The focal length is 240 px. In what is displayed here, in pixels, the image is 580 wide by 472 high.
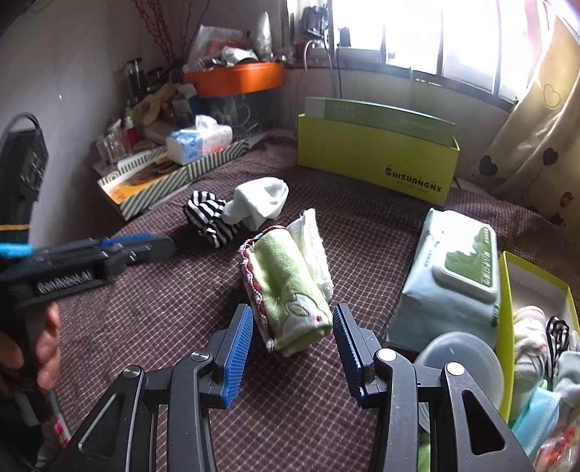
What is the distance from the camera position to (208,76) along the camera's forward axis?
500 mm

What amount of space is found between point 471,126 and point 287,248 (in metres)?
0.52

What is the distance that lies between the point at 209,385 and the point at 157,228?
0.30 metres

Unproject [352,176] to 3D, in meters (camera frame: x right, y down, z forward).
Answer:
(0.106, -0.103, 0.388)

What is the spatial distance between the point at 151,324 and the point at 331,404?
0.594 ft

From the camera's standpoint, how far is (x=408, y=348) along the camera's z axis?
0.14 meters

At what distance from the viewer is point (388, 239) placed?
0.27 metres

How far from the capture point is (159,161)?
541mm

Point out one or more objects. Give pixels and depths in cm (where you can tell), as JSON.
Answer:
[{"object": "white cloth", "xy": [314, 249], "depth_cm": 21.3}, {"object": "small yellow-green box", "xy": [537, 272]}, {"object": "rolled green towel", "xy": [287, 291], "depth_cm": 17.2}, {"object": "big green box", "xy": [375, 161], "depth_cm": 34.7}]

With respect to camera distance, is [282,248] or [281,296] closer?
[281,296]

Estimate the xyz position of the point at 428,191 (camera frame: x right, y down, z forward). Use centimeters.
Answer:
(21.7, -7.3, 32.0)

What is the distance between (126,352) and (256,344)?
133mm

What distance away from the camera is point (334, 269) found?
0.792 feet

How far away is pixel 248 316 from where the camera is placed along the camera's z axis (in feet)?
0.37

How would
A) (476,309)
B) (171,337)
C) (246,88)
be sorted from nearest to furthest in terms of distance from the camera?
(476,309) → (171,337) → (246,88)

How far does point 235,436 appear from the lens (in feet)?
0.40

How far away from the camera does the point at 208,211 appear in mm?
262

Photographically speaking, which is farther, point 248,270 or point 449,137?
point 449,137
